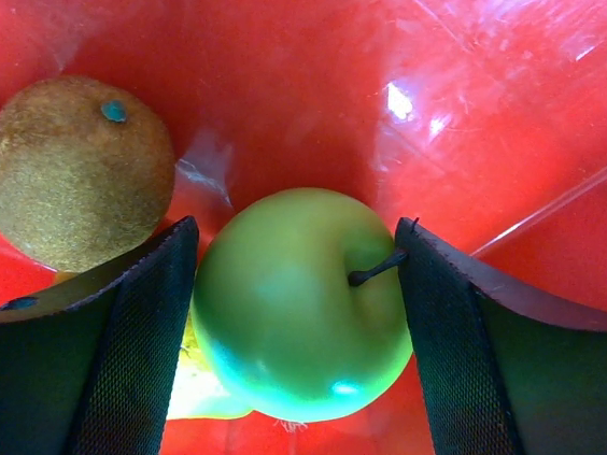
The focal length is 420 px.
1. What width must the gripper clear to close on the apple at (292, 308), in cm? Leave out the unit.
7.0
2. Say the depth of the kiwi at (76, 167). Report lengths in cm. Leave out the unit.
11.7
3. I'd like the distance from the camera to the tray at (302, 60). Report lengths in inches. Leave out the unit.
5.5
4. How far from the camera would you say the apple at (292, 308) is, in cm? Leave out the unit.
12.4
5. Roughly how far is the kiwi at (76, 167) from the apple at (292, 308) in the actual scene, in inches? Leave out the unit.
2.9
